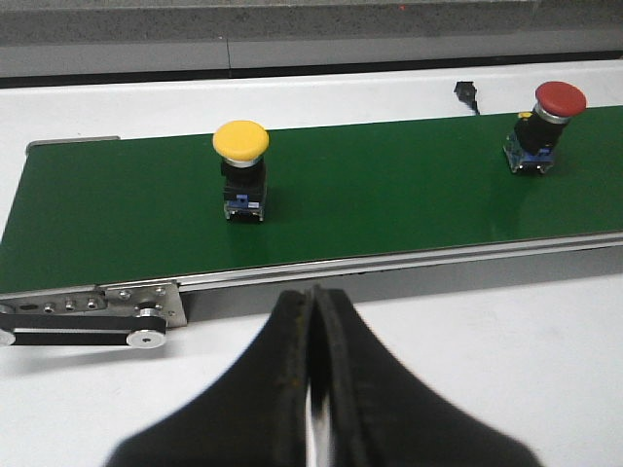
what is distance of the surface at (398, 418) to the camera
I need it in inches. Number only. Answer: 2.6
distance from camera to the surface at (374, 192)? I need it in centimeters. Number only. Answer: 39.8
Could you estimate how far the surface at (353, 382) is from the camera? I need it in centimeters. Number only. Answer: 7.5
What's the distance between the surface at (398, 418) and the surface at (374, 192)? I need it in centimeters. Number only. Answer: 33.8
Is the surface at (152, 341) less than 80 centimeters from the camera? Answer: Yep.
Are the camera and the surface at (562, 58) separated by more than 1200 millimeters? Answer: Nope.
